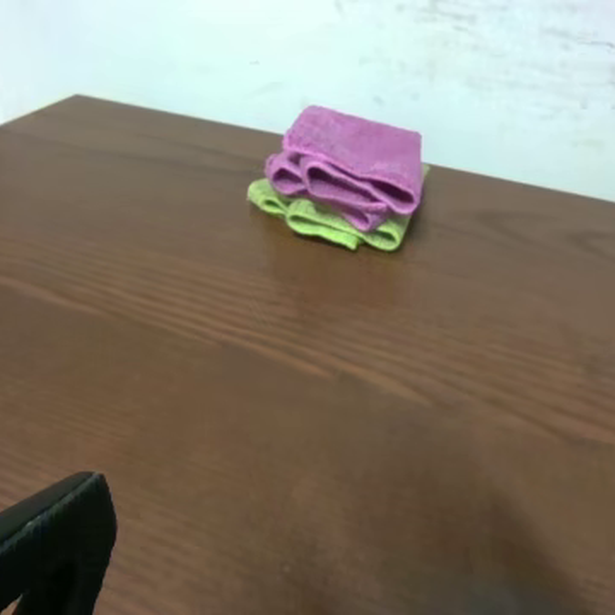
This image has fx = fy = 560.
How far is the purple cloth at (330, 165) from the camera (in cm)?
42.0
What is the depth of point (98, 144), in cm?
57.7
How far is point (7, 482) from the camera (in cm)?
26.3
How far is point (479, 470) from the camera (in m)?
0.29
